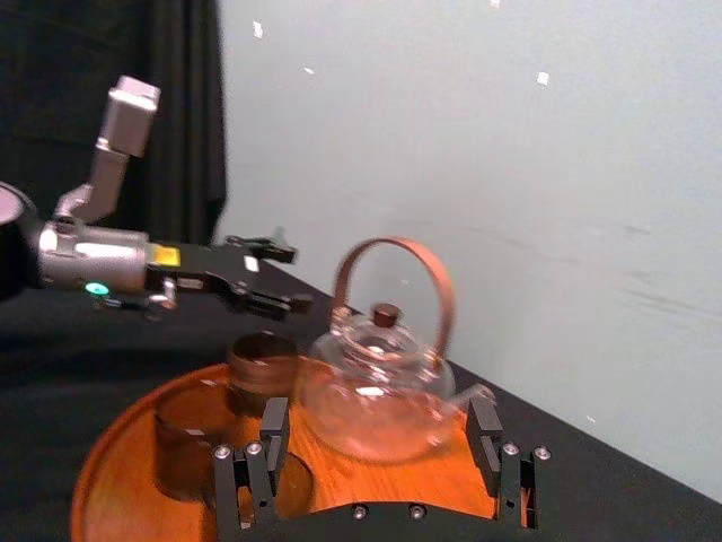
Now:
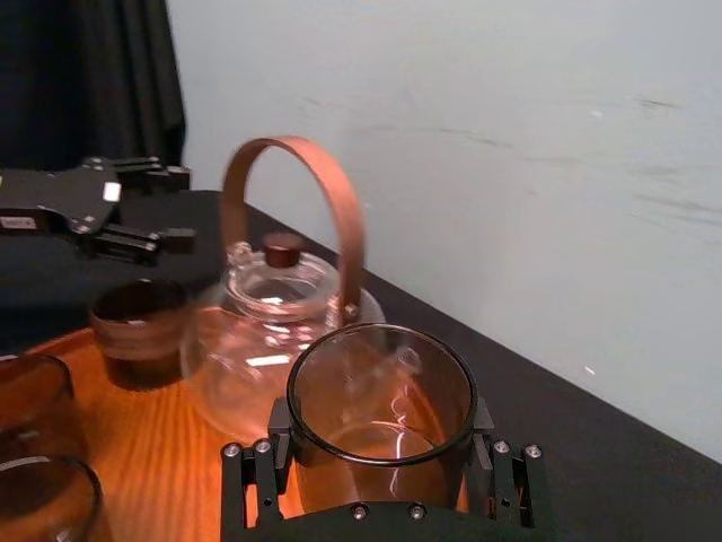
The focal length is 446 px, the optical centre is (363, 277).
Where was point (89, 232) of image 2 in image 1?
[246, 293]
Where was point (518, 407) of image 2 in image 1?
[541, 442]
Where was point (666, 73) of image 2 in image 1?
[640, 212]
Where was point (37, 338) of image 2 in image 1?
[157, 374]
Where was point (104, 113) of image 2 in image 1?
[158, 185]
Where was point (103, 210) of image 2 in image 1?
[249, 277]
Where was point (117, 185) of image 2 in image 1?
[254, 259]
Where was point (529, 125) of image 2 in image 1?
[545, 235]
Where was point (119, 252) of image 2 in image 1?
[259, 309]
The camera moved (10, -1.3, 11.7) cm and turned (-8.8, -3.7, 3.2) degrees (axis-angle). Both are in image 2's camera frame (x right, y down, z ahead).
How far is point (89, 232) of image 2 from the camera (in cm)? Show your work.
Match in image 1: (246, 293)
Lens distortion: small
Without the rotation = (246, 293) rotated by (8.8, 3.7, -3.2) degrees = (275, 230)
Parallax in x = 275 - 89 = 186 px
Pixels from centre = 275 - 363 = -88 px
Depth = (focal length * move right - pixels from centre * move ahead) / parallax = (446 * 10 - (-88) * 11.7) / 186 = (4460 - (-1029.6)) / 186 = 5489.6 / 186 = 29.5 cm
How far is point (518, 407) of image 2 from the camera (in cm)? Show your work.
Match in image 1: (541, 442)
Lens distortion: small
Without the rotation = (541, 442) rotated by (8.8, 3.7, -3.2) degrees = (574, 361)
Parallax in x = 574 - 518 = 56 px
Pixels from centre = 574 - 363 = 211 px
Depth = (focal length * move right - pixels from centre * move ahead) / parallax = (446 * 10 - 211 * 11.7) / 56 = (4460 - 2468.7) / 56 = 1991.3 / 56 = 35.6 cm
